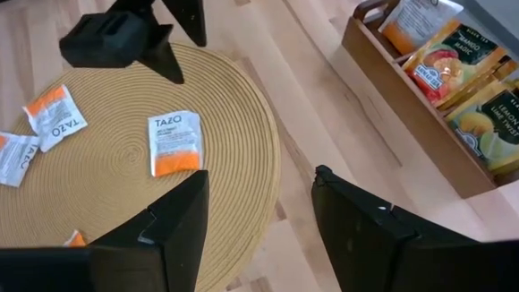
the orange-and-white square tea sachet at x=54, y=114 - width - 2.5 inches
the orange-and-white square tea sachet at x=54, y=114 depth (from camera) - 15.3 inches
